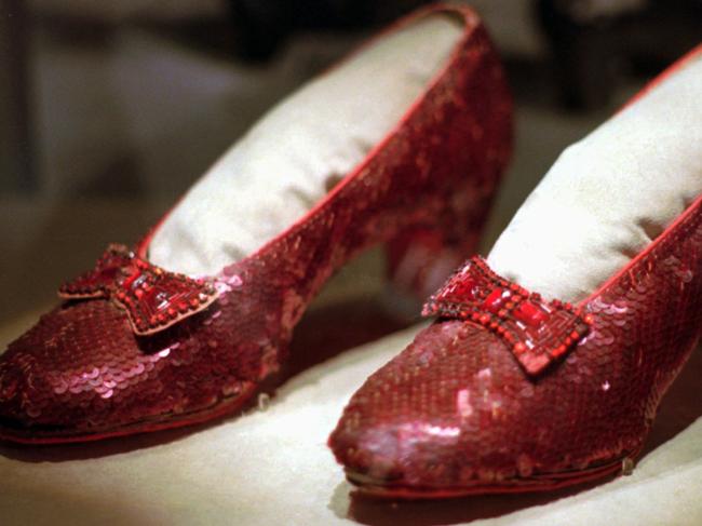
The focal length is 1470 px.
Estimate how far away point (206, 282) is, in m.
0.557
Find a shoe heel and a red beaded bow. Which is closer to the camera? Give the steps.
Shoe heel: at (434, 248), depth ~ 67.5 cm
Red beaded bow: at (511, 313), depth ~ 50.9 cm
Comparison: 50.9 < 67.5
Closer to the camera: red beaded bow
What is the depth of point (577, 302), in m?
0.518
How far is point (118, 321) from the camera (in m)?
0.551
